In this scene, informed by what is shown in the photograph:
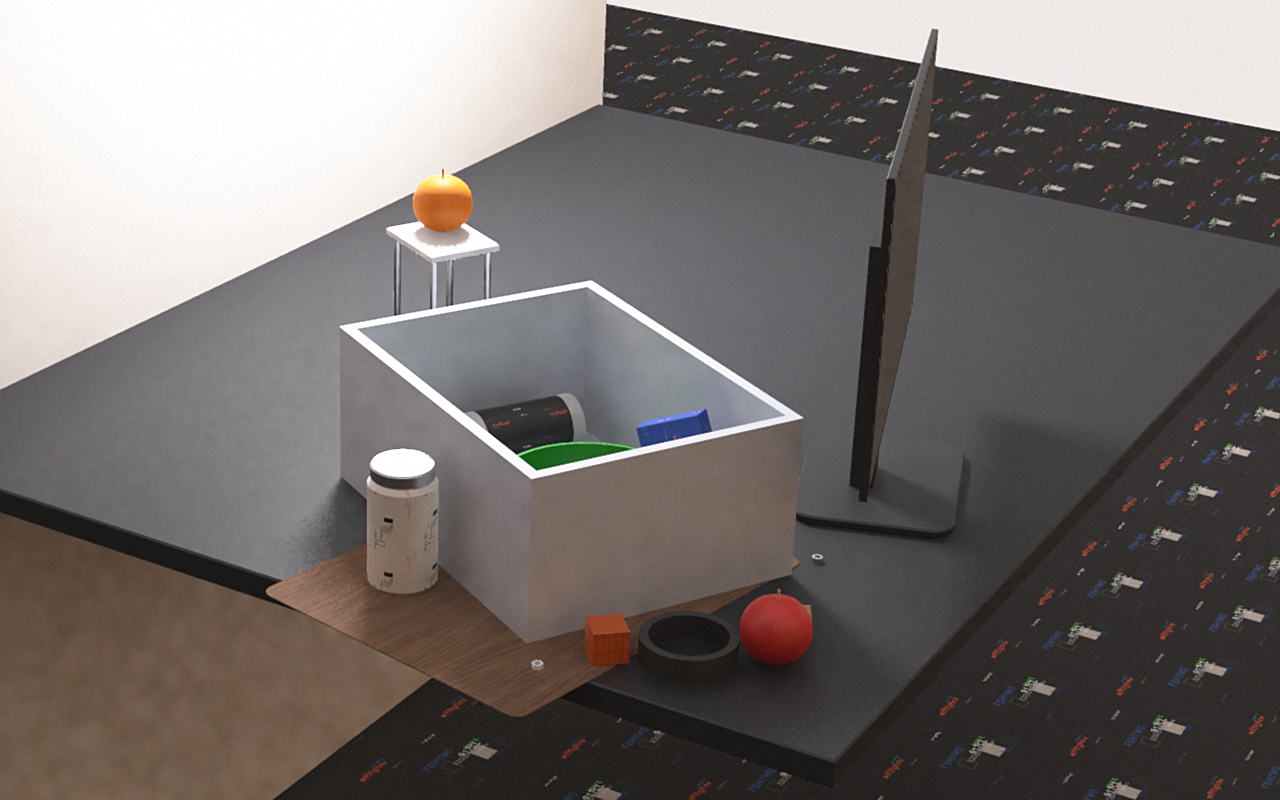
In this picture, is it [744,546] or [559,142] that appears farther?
[559,142]

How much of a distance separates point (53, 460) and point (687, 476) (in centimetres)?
72.2

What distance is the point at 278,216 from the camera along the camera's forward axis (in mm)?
3181

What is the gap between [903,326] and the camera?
2.682m

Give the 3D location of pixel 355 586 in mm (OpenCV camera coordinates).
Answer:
(-274, 180, 2399)

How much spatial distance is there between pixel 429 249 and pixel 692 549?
0.536 m

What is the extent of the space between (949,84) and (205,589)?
406.9 cm

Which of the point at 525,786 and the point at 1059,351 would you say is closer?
the point at 1059,351

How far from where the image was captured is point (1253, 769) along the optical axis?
12.091 ft

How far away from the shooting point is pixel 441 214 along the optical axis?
2.735m

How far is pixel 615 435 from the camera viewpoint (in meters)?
2.691

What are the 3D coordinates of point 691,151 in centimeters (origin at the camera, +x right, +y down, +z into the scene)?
(7.6, -36.6, 367.0)

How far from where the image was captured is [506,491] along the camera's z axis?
229.1 centimetres

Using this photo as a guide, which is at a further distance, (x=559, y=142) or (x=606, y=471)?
(x=559, y=142)

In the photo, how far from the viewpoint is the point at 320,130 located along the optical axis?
3.218 meters

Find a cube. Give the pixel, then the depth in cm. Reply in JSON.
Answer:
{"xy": [607, 639], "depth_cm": 227.0}

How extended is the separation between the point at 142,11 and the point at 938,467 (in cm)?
104.4

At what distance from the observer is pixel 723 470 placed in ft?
7.750
